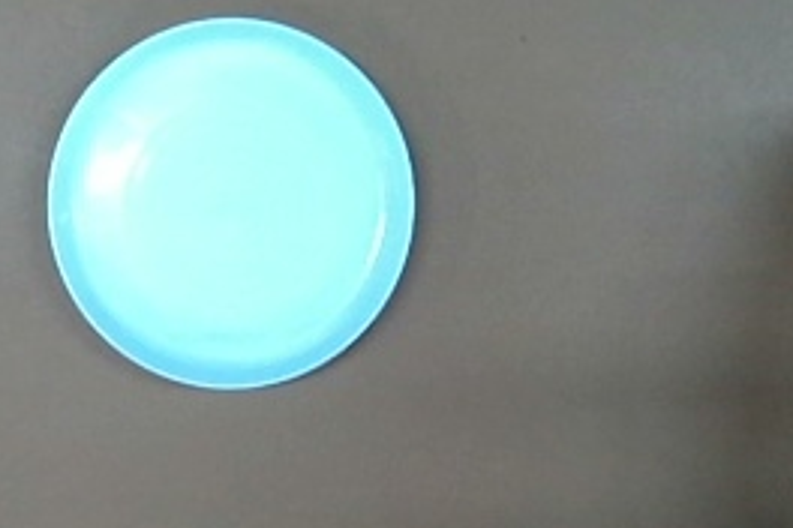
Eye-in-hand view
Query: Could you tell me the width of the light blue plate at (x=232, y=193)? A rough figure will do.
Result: 19 cm, roughly.
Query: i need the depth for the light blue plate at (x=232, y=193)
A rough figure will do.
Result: 60 cm.
